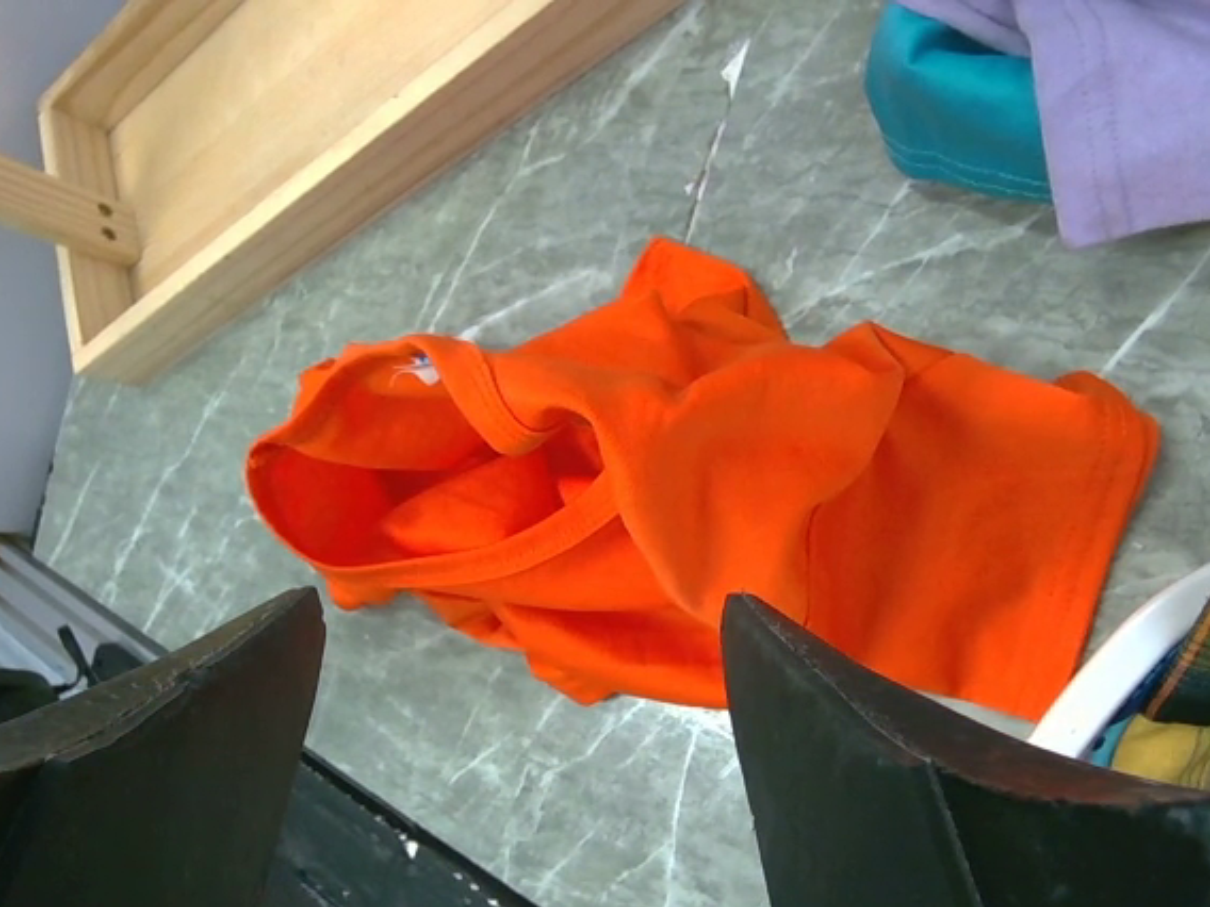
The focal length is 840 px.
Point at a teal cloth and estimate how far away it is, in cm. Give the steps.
Location: (953, 101)
Endpoints: (947, 181), (977, 44)
Span in pixels = √((977 - 947)² + (181 - 44)²) = 140 px
Real span ≈ 4.8 cm
Depth = focal length · real span / span in pixels = 840 · 4.8 / 140 = 28.8 cm
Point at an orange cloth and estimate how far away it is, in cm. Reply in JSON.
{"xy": [708, 426], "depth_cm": 23.1}
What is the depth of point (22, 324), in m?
0.686
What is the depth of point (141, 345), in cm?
57.1
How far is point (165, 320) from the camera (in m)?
0.550
